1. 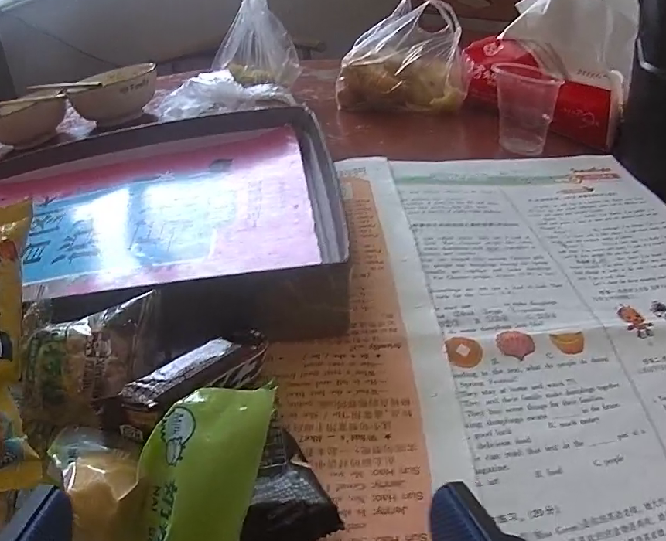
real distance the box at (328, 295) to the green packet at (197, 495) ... 4.0 inches
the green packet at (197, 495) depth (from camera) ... 4.6 inches
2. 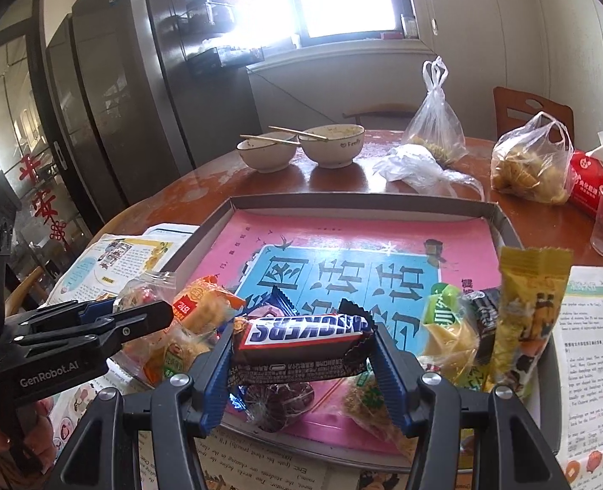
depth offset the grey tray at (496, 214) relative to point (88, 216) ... -43.3 inches
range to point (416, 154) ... 11.5 inches
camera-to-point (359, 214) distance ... 10.5 inches
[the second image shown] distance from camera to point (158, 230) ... 14.7 inches
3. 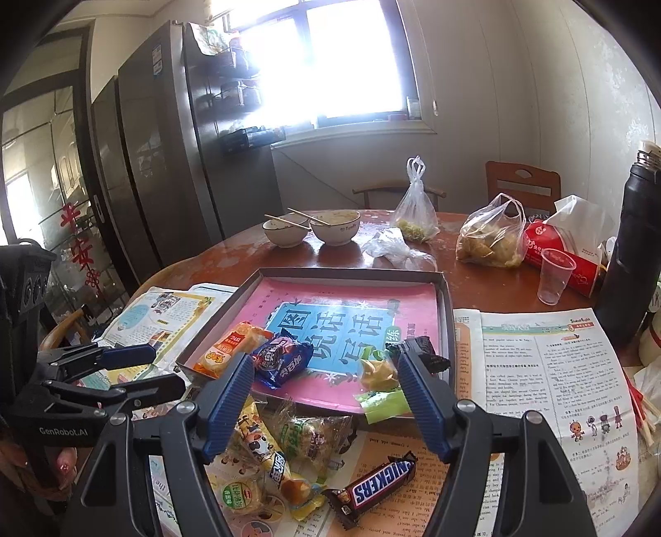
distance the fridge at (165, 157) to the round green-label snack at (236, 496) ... 44.4 inches
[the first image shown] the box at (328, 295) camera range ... 7.8 inches
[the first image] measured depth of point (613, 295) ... 9.5 inches
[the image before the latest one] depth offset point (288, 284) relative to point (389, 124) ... -34.6 inches
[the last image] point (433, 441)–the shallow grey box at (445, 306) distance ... 10.2 inches
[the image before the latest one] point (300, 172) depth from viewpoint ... 17.3 inches
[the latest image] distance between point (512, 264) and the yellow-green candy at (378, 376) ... 13.9 inches
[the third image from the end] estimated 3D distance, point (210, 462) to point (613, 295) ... 9.2 inches
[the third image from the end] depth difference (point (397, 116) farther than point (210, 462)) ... 13.9 inches
